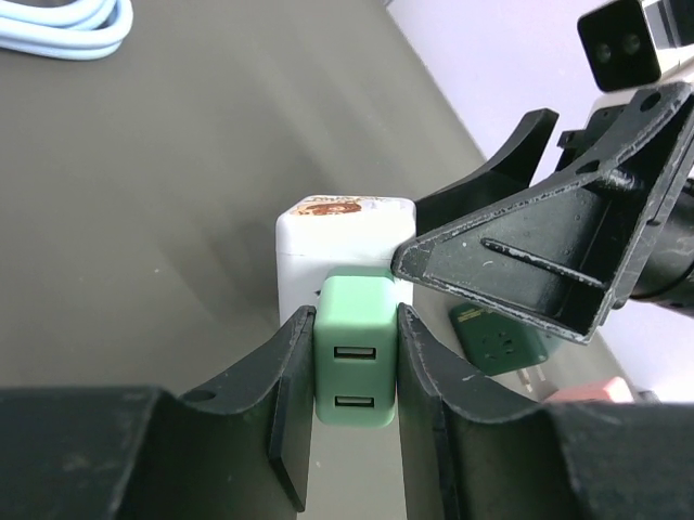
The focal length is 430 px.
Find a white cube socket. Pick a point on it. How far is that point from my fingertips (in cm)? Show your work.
Where the fingertips would meet: pixel (355, 315), depth ~ 14.9 cm
White cube socket: pixel (326, 244), depth ~ 16.7 cm
Forward = object depth - fingertip depth = 16.7 - 14.9 = 1.8 cm
Right of the fingertips ~ -1.1 cm
Down from the fingertips ~ -2.6 cm
Total distance = sqrt(forward**2 + right**2 + down**2) = sqrt(1.8**2 + (-1.1)**2 + (-2.6)**2) = 3.3 cm
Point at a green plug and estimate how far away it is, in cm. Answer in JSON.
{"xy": [355, 351], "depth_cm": 12.6}
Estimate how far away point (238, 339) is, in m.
0.192
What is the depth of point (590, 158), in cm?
16.1
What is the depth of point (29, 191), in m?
0.155
